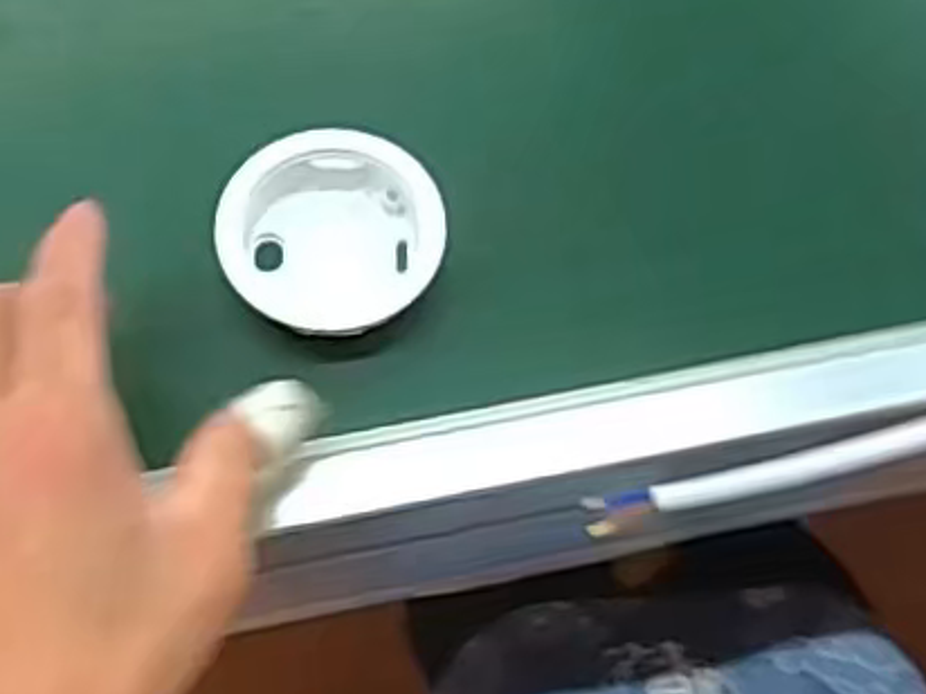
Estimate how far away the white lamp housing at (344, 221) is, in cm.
43.9
